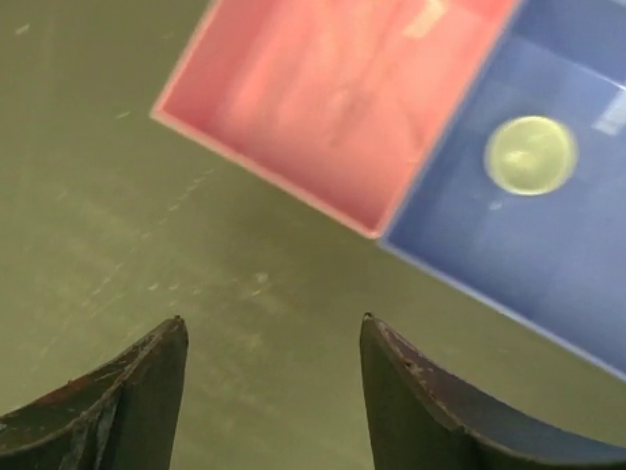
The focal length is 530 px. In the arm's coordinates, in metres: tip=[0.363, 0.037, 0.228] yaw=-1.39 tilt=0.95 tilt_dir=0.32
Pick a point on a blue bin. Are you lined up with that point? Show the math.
Blue bin: pixel (613, 281)
Where the gripper would land if it went straight down: (335, 309)
Offset right in the picture ≈ 0.172 m
Offset up in the picture ≈ 0.019 m
Picture right, in the arm's axes = (cos(yaw), sin(yaw)) = (cos(-1.39), sin(-1.39)) = (0.180, -0.984)
Picture up, in the arm's axes = (-sin(yaw), cos(yaw)) = (0.984, 0.180)
Move = offset right × picture right + offset up × picture up = 0.172 × (0.180, -0.984) + 0.019 × (0.984, 0.180) = (0.050, -0.166) m
New position = tip + move = (0.363, 0.037) + (0.050, -0.166) = (0.413, -0.129) m
Length of the move = √(0.050² + (-0.166)²) = 0.173 m
Lined up (within 0.02 m)? 0.173 ≥ 0.02, so no
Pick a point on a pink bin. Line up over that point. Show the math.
Pink bin: pixel (341, 91)
Where the gripper would land if it went straight down: (335, 309)
Offset right in the picture ≈ 0.004 m
Offset up in the picture ≈ 0.147 m
Picture right, in the arm's axes = (cos(yaw), sin(yaw)) = (cos(-1.39), sin(-1.39)) = (0.180, -0.984)
Picture up, in the arm's axes = (-sin(yaw), cos(yaw)) = (0.984, 0.180)
Move = offset right × picture right + offset up × picture up = 0.004 × (0.180, -0.984) + 0.147 × (0.984, 0.180) = (0.145, 0.023) m
New position = tip + move = (0.363, 0.037) + (0.145, 0.023) = (0.508, 0.060) m
Length of the move = √(0.145² + 0.023²) = 0.147 m
Lined up before moving (within 0.02 m)? 0.147 ≥ 0.02, so no
